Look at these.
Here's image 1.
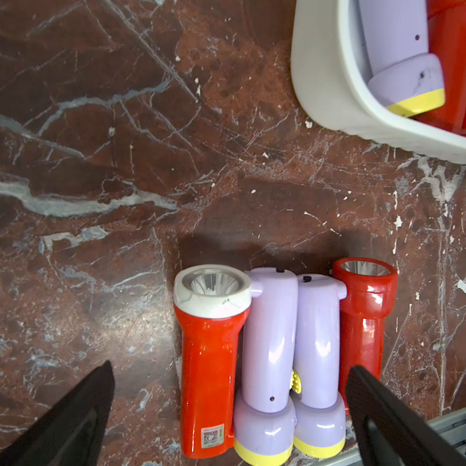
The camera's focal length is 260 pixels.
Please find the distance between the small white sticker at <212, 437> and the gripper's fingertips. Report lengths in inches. 4.3 in
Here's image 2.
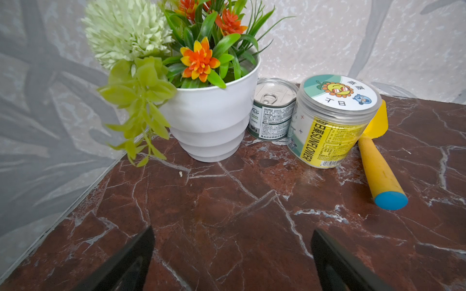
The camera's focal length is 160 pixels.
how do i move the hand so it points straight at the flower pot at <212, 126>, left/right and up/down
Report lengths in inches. Left 0.8 in, up 1.1 in
